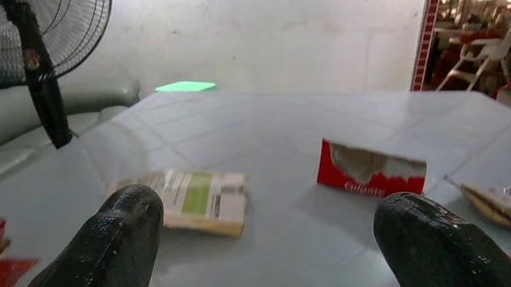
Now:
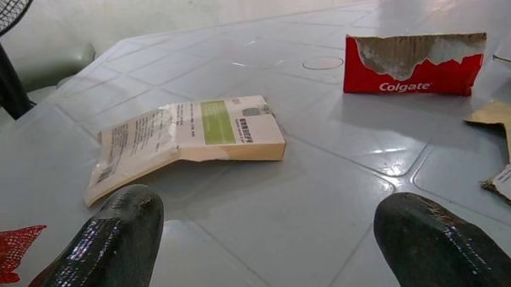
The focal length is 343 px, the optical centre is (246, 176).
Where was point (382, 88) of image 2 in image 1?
[346, 186]
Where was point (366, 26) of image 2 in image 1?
[367, 119]
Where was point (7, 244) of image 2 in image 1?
[8, 269]
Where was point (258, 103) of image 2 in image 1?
[237, 182]
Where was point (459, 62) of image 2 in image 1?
[406, 179]
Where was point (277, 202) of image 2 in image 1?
[221, 272]
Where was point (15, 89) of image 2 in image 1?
[60, 119]
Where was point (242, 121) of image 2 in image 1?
[218, 197]
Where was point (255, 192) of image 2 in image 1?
[208, 260]
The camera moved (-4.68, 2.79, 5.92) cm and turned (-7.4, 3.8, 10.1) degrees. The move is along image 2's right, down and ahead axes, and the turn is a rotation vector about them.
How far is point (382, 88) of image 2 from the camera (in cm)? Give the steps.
Match in image 1: (346, 186)
Lens distortion: small
Corrected for the turn = (346, 186) rotated by (7.4, -3.8, -10.1) degrees = (319, 126)
Shift in x = 319 - 382 = -63 px
Pixels from centre = 319 - 246 = 73 px
Depth = (focal length × move right - pixels from centre × move ahead) / shift = (343 × (-4.68) - 73 × 5.92) / (-63) = (-1605.24 - 432.16) / (-63) = -2037.4 / (-63) = 32.3 cm
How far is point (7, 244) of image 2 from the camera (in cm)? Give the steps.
Match in image 1: (8, 269)
Lens distortion: small
Corrected for the turn = (8, 269) rotated by (7.4, -3.8, -10.1) degrees = (-1, 269)
Shift in y = 269 - 244 = 25 px
Pixels from centre = 269 - 176 = 93 px
Depth = (focal length × move down - pixels from centre × move ahead) / shift = (343 × 2.79 - 93 × 5.92) / 25 = (956.97 - 550.56) / 25 = 406.41 / 25 = 16.3 cm
